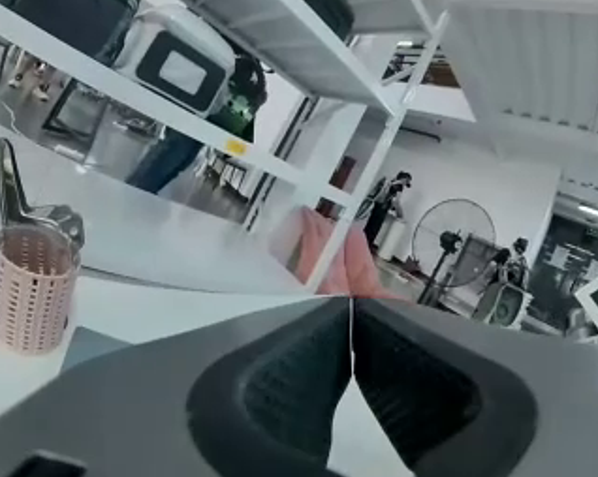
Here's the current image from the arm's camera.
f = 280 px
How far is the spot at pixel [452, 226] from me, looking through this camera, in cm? Around 246 centimetres.
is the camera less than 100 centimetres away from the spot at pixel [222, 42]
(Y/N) Y.
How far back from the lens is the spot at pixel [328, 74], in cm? The camera is 107 centimetres from the spot at pixel [328, 74].
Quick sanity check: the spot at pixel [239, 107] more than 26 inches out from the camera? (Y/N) Y.
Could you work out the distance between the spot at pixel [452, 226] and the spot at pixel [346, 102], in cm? That's roughly 176 centimetres.
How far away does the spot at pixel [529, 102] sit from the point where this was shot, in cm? Somewhere near 244 centimetres.
